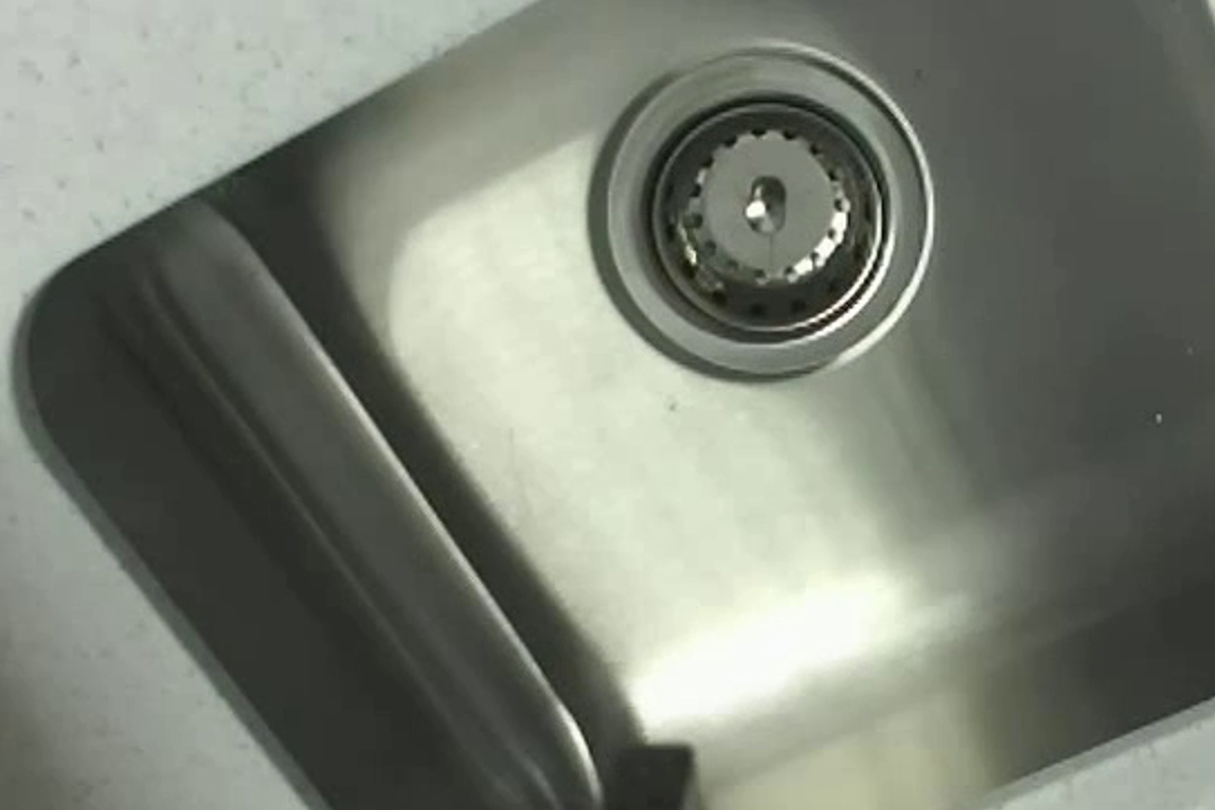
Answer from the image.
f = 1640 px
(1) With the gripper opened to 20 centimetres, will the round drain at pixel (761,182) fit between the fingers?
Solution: Yes
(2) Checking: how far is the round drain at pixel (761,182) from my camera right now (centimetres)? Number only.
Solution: 58.7
